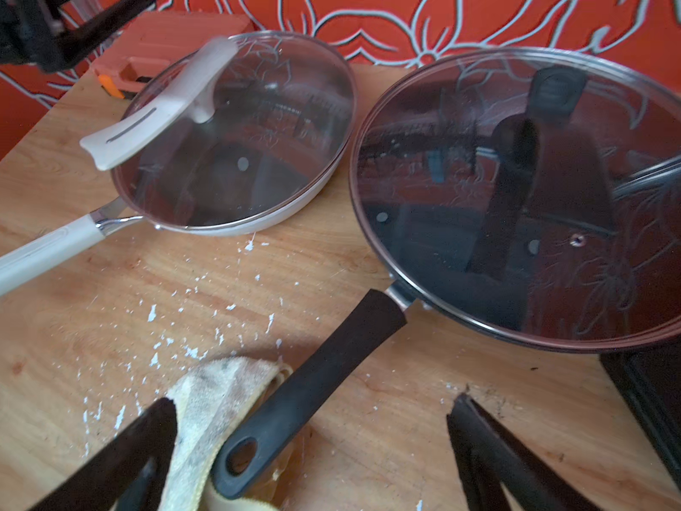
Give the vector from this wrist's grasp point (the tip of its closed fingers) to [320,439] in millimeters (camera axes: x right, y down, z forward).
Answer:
(-12, 112, 174)

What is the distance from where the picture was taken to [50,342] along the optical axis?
0.327m

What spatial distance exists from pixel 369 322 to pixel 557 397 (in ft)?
0.635

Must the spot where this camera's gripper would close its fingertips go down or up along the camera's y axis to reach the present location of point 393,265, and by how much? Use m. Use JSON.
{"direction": "up", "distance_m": 0.041}

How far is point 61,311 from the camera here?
0.343 metres

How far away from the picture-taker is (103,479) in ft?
0.201

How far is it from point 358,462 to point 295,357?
0.104 m

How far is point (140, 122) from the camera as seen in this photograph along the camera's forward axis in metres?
0.256

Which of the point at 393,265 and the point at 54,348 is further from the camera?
the point at 54,348

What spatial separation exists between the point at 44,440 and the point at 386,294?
0.390m

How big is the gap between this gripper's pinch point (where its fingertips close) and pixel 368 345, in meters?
0.116

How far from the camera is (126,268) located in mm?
363

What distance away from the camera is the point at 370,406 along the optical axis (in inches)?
11.01

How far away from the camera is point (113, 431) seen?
0.283 metres

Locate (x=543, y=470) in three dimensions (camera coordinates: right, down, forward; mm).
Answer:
(46, 46, 71)

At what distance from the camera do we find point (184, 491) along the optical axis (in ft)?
0.580

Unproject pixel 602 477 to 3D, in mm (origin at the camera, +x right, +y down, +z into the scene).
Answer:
(205, 164, 251)

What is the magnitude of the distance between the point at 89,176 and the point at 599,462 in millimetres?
718

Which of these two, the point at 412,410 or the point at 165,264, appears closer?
the point at 412,410

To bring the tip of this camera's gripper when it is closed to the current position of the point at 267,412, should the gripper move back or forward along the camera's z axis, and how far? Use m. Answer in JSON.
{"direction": "forward", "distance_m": 0.090}

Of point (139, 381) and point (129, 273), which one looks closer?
point (139, 381)

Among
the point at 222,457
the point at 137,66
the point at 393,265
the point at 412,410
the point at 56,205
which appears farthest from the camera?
the point at 137,66

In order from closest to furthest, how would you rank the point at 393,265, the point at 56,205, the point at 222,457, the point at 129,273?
the point at 222,457 → the point at 393,265 → the point at 129,273 → the point at 56,205

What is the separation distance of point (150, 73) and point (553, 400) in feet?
2.327

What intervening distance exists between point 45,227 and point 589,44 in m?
0.832

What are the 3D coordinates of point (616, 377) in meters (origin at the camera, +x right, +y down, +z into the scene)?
(0.234, 0.097, 0.270)

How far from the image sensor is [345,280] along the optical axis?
335 mm
